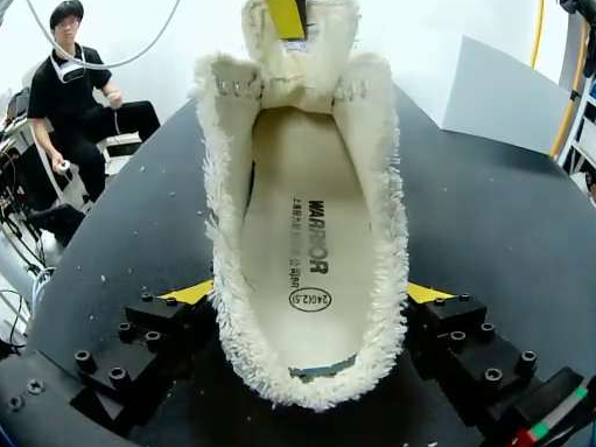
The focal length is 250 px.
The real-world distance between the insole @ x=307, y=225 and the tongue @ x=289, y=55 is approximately 0.11 metres.
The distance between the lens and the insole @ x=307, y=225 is 0.12 metres.
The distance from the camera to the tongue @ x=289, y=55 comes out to 0.14 metres.
